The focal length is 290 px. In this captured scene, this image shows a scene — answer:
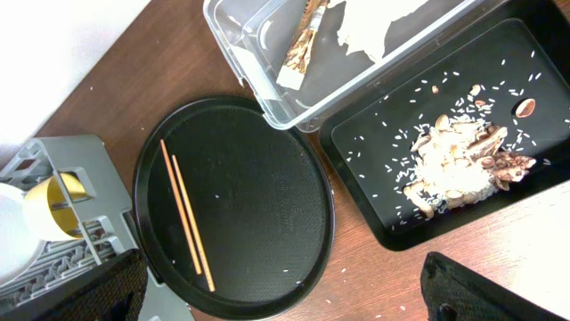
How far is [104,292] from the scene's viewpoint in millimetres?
73

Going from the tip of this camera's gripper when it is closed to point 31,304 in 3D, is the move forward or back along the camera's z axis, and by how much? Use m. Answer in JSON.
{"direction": "back", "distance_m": 0.035}

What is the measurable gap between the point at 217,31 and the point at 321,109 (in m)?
0.155

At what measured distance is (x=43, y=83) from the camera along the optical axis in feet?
1.718

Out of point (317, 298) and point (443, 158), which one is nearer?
point (443, 158)

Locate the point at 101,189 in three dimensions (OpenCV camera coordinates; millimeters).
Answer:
(-322, 53, 512)

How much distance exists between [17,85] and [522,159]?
2.488ft

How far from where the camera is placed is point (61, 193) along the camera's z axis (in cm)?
46.4

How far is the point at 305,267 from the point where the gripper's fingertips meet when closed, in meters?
0.358

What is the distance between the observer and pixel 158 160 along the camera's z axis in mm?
510

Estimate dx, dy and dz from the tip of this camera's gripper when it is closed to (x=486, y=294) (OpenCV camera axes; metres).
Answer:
(0.047, -0.004, -0.029)

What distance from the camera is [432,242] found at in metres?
0.371

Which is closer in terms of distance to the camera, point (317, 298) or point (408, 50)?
point (408, 50)

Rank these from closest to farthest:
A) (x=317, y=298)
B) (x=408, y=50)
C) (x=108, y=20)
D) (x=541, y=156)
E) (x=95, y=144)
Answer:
1. (x=408, y=50)
2. (x=541, y=156)
3. (x=317, y=298)
4. (x=108, y=20)
5. (x=95, y=144)

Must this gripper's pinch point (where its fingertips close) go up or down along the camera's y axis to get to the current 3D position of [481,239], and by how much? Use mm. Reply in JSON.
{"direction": "down", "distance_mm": 63}

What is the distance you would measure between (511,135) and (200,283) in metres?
0.507

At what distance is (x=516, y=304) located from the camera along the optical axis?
6.1 cm

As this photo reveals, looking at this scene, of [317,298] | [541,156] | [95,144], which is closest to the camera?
[541,156]

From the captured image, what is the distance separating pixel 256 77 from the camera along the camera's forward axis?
35.8cm

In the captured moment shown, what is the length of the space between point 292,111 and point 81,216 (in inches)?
14.80

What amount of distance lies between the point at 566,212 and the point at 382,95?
24.1cm

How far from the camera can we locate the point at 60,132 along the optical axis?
60.2 cm

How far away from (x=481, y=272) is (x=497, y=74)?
0.784 ft

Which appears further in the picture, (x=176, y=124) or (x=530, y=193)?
(x=176, y=124)

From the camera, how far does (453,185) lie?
1.154 feet

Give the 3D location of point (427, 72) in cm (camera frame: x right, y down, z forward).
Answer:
(18.0, -10.8, 35.5)

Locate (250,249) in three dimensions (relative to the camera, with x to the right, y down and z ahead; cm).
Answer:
(-5.1, 14.3, 46.1)
